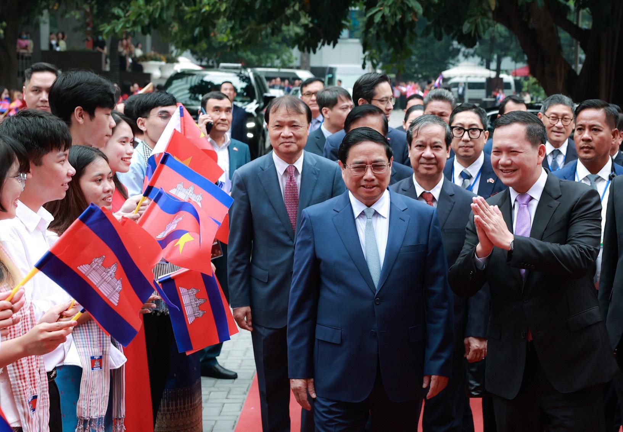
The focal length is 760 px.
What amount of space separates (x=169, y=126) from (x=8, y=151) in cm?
183

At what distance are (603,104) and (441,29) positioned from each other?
6.62m

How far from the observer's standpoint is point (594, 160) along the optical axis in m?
5.50

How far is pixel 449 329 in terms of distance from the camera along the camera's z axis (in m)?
3.94

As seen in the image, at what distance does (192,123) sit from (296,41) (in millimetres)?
8465

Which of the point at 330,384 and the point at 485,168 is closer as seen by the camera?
the point at 330,384

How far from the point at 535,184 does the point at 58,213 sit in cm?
252

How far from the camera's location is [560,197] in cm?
394

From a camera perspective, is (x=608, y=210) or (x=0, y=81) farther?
(x=0, y=81)

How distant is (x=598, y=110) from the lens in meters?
5.58

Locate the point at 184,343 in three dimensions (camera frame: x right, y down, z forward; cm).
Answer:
(-72, 71, 426)

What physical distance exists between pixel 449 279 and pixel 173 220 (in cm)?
150

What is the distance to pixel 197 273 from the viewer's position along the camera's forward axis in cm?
434

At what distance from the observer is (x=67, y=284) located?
10.3 feet

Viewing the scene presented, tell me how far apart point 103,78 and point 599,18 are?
905 centimetres

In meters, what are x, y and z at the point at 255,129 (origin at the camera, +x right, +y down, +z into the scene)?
(-1.00, -1.55, 13.56)

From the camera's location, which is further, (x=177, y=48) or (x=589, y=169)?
(x=177, y=48)

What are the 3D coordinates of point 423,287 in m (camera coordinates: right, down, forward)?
(0.60, 0.38, 4.04)

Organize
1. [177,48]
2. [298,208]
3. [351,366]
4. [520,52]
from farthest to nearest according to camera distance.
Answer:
[520,52] → [177,48] → [298,208] → [351,366]

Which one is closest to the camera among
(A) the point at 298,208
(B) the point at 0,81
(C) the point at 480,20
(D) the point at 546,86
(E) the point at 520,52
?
(A) the point at 298,208

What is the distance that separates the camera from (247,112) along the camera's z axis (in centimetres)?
1370

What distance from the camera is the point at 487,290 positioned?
4.44 m

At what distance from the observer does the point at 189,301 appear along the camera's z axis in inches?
170
